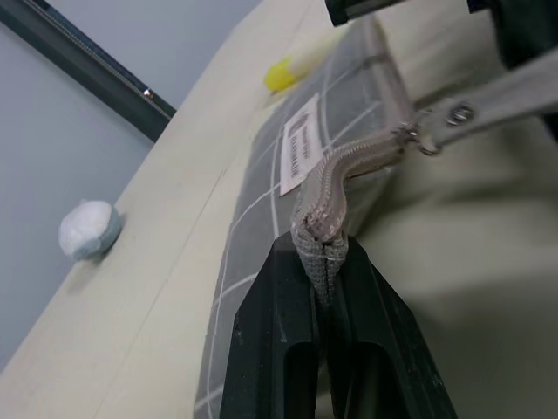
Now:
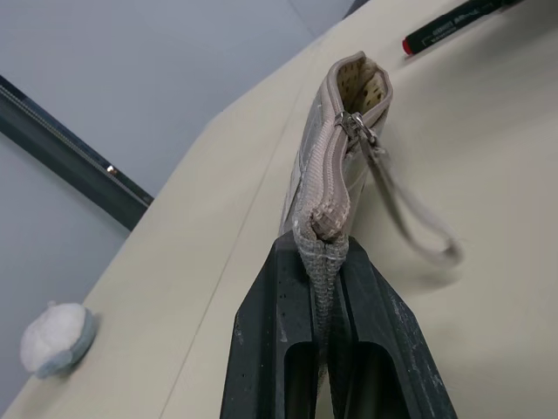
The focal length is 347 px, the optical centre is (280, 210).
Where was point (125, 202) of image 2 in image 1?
[150, 115]
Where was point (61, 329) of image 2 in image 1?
[90, 221]
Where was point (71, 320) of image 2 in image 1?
[98, 214]
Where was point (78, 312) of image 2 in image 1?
[105, 208]
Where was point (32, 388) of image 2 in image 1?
[74, 272]
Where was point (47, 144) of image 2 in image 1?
[71, 53]
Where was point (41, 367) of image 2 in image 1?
[75, 251]
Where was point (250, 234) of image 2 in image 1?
[254, 132]
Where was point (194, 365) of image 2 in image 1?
[195, 244]
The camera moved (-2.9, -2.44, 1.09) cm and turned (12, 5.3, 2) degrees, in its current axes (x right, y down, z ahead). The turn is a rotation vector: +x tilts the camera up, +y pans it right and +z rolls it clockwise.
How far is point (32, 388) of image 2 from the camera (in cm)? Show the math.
Same point in image 1: (74, 272)
Lens distortion: too large to triangulate
Depth by eye ≈ 43.7 cm
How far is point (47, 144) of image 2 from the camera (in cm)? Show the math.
Same point in image 1: (71, 53)
Lens distortion: small
With the camera's turn undone = (71, 53) rotated by (-12, -5.3, -2) degrees = (37, 135)
Shift in x = 37 - 47 = -10 px
Pixels from centre = 37 - 280 = -243 px
Depth = (focal length · move right - pixels from centre · move ahead) / shift = (347 · (-2.9) - (-243) · 1.09) / (-10) = (-1006.3 - (-264.87)) / (-10) = -741.43 / (-10) = 74.1 cm
